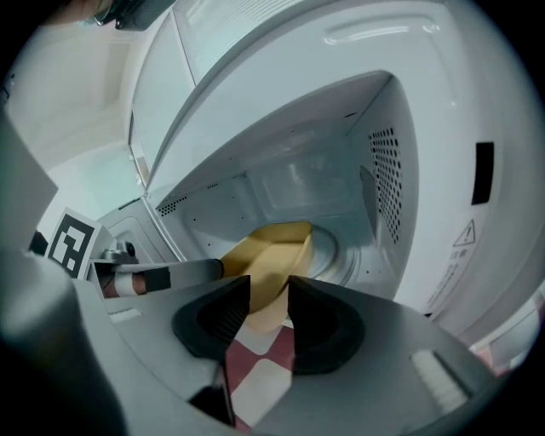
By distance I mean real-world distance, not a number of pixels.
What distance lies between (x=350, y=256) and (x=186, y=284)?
215 millimetres

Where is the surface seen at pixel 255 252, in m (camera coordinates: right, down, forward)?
(-0.026, 0.058, 0.189)

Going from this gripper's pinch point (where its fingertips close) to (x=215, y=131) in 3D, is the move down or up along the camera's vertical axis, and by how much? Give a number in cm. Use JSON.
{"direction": "up", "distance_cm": 9.7}

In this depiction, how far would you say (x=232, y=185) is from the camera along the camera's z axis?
1.087ft

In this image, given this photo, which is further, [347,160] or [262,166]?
[262,166]

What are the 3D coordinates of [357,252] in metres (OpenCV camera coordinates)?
(0.134, 0.060, 0.177)

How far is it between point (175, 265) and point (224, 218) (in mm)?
227

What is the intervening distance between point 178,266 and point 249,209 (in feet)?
0.967

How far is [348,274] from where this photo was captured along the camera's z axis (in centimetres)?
15.3

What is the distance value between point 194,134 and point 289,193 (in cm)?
31.5

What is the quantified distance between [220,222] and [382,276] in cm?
32.6

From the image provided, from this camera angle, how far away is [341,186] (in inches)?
11.35

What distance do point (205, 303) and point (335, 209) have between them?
0.337m

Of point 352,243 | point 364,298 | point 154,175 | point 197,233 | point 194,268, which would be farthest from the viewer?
point 197,233

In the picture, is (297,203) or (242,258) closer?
(242,258)

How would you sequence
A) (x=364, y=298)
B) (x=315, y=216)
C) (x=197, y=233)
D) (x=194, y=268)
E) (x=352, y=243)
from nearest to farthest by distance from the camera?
(x=364, y=298), (x=194, y=268), (x=352, y=243), (x=197, y=233), (x=315, y=216)

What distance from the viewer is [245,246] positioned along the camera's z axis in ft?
0.599

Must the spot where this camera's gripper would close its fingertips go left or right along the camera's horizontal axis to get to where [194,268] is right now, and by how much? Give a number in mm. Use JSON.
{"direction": "left", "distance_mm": 63}

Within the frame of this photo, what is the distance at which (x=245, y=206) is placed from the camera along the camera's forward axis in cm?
37.0

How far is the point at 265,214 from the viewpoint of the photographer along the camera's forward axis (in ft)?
1.366

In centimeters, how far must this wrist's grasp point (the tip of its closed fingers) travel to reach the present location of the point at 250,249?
8.4

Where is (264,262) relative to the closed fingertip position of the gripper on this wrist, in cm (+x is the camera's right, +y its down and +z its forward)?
(-0.4, 1.3, 6.2)

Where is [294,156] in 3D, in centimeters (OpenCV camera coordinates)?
(5.5, -14.7, 30.7)

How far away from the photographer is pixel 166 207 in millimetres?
192

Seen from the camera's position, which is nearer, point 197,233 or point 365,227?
point 365,227

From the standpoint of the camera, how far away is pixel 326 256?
0.201 meters

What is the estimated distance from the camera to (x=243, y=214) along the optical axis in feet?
1.190
